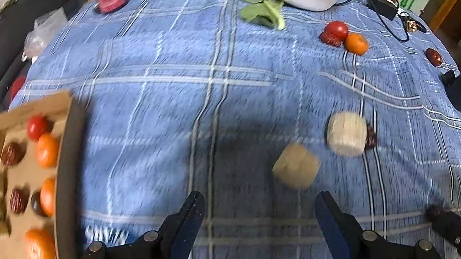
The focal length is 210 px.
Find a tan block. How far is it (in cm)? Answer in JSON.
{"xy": [297, 166], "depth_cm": 13.6}
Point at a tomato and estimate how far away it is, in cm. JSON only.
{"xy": [338, 29], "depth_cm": 23.5}
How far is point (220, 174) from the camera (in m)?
0.152
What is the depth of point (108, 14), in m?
0.235
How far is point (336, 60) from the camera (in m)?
0.230
